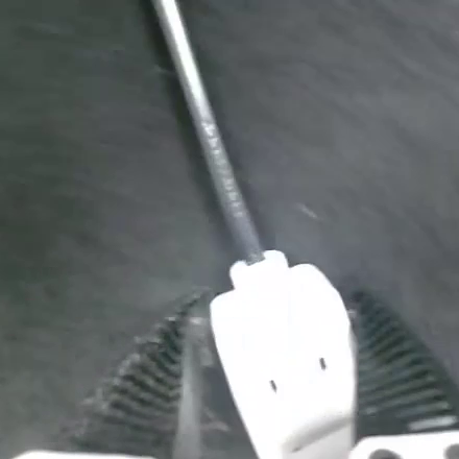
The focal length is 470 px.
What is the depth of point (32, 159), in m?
0.103
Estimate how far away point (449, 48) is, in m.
0.097
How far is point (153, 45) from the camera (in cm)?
9.5
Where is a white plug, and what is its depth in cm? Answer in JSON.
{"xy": [282, 325], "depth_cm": 10.9}
